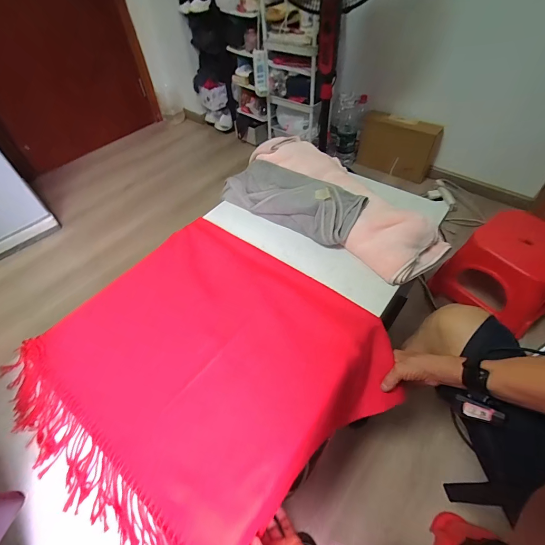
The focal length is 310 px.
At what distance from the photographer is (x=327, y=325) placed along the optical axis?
1.852ft

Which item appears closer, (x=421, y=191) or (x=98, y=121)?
(x=421, y=191)

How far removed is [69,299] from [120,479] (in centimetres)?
125.5

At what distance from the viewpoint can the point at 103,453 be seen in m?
0.449

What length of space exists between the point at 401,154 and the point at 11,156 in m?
1.932

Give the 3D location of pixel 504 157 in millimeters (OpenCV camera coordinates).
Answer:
(884, -438, 1175)

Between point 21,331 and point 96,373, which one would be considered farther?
point 21,331

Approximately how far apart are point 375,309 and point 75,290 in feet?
4.609

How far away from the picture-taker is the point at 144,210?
1.607m

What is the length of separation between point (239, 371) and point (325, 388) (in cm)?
15.5

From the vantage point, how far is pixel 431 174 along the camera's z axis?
4.737ft

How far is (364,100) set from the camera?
1.438 m

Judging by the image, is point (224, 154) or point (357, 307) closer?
point (357, 307)

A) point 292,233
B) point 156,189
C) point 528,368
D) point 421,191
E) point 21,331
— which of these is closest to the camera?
point 528,368

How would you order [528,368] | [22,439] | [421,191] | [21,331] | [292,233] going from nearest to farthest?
1. [528,368]
2. [22,439]
3. [292,233]
4. [21,331]
5. [421,191]

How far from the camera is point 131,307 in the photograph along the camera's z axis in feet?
1.985

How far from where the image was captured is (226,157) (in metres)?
1.754

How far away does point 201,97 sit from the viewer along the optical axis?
1696 mm

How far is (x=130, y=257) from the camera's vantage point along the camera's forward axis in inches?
60.07

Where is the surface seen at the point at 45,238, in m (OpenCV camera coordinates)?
(-0.992, -0.148, 1.346)

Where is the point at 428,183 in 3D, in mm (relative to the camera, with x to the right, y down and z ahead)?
(753, -428, 1487)

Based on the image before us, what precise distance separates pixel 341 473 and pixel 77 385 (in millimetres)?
678

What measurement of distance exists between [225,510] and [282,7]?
146.9cm
